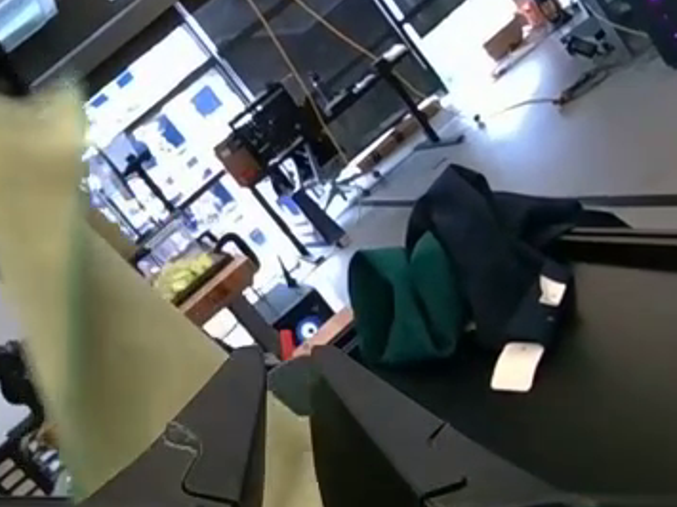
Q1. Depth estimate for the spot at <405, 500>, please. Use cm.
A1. 6.6cm.

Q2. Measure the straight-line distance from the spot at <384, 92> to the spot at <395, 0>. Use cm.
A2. 52.3cm.

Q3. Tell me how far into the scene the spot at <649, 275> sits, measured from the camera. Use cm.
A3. 51.9cm.

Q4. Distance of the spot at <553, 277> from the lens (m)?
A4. 0.560m.

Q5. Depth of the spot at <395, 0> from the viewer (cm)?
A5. 353.6cm.

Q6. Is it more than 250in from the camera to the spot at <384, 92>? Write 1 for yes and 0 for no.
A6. 0

